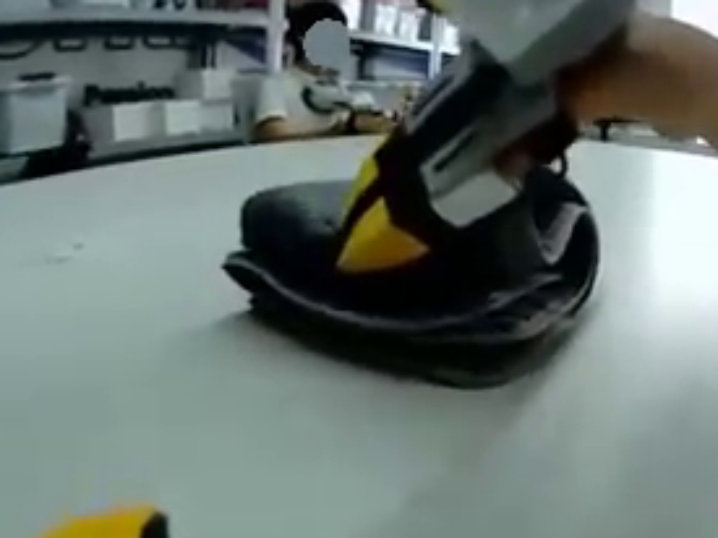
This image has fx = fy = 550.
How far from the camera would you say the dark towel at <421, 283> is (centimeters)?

The depth of the dark towel at <421, 283> is 27.4 cm.

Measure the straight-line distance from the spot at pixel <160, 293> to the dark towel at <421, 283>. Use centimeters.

Straight-line distance, the spot at pixel <160, 293> to the dark towel at <421, 283>: 19.9 cm.

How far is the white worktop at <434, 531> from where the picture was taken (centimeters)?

The white worktop at <434, 531> appears at a camera distance of 16.5 cm.

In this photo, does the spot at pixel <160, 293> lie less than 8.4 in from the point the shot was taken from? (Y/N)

N.

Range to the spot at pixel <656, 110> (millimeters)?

The z-distance from the camera to the spot at pixel <656, 110> is 193 mm.

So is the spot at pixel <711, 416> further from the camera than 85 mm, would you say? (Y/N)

Y.

